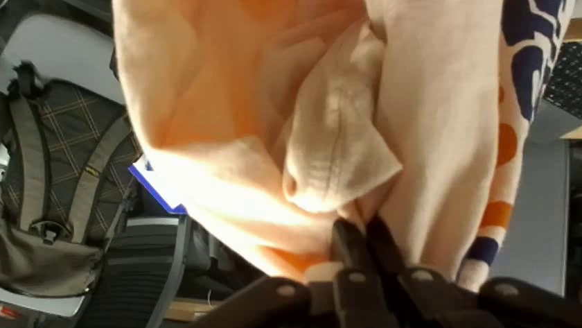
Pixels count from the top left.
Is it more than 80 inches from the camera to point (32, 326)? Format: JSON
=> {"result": true}
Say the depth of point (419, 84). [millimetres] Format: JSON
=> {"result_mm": 145}
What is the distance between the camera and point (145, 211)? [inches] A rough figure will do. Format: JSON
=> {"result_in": 88}
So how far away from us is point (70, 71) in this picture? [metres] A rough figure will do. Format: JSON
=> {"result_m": 1.32}
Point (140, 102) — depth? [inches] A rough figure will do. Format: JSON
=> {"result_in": 6}
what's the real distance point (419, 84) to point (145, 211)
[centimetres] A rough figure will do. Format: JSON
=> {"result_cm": 221}
